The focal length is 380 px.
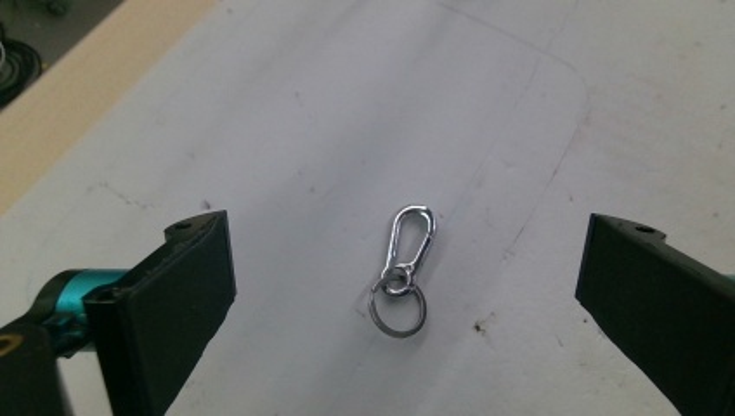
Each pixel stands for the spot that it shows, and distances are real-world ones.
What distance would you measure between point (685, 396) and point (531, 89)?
189 mm

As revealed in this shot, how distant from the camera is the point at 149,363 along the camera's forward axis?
0.060m

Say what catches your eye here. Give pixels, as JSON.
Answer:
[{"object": "keyring", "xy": [404, 273]}]

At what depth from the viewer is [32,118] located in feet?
0.794

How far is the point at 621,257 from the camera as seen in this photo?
84mm

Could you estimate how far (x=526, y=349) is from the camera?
17.2 cm

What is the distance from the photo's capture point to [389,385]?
0.552ft

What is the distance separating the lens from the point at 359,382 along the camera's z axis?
6.65 inches

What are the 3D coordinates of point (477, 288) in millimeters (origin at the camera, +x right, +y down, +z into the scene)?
(54, 40, 182)

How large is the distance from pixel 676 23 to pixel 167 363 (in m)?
0.320

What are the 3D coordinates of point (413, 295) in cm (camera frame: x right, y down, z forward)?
(2.3, 4.3, 18.2)

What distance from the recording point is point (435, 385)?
16.8 cm

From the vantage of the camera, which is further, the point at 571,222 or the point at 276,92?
the point at 276,92

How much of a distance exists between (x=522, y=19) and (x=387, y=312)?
201 millimetres

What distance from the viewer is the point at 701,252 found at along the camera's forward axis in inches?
7.33

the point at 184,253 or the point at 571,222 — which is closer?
the point at 184,253

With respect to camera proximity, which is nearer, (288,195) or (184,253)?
(184,253)

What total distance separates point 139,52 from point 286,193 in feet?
0.525
